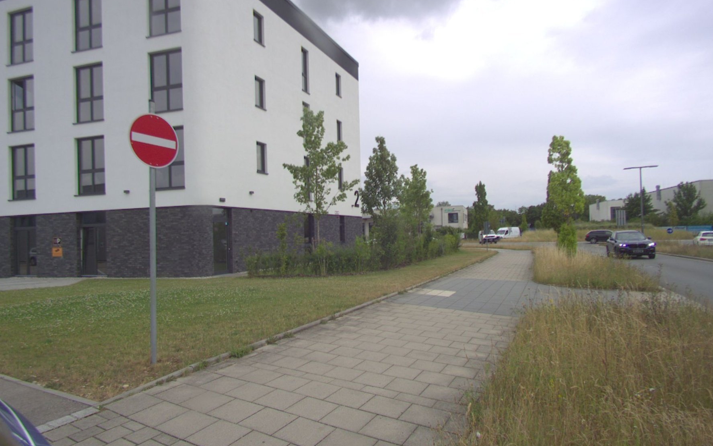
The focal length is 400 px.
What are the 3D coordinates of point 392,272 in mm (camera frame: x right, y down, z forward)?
(1329, 1802, 15101)

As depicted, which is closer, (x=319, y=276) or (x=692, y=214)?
(x=319, y=276)

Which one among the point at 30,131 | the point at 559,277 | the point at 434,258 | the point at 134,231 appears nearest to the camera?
the point at 559,277

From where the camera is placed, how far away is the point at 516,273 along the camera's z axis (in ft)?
51.4

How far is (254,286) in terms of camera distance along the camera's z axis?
1186cm

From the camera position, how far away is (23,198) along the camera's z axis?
61.7 feet

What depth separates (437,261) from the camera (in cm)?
2301

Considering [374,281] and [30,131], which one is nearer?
[374,281]

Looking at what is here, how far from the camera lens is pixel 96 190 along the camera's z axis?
1788 cm

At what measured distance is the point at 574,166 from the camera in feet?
62.1

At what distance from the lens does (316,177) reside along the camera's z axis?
1495cm

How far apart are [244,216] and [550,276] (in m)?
12.8

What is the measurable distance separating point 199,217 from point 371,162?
9.86 meters

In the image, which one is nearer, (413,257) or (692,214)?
(413,257)

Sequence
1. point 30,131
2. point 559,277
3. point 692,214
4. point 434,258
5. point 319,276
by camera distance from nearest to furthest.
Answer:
point 559,277
point 319,276
point 30,131
point 434,258
point 692,214

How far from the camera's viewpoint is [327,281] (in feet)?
41.1

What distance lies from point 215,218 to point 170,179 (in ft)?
8.07

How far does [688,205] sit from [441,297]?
84.6m

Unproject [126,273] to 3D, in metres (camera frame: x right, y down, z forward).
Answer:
(-9.89, 2.12, 16.90)

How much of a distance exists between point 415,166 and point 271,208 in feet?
40.7

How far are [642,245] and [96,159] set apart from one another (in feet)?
96.8

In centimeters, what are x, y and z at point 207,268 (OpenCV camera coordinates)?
(-612, 182, 1627)

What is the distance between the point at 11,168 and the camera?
18.8 meters
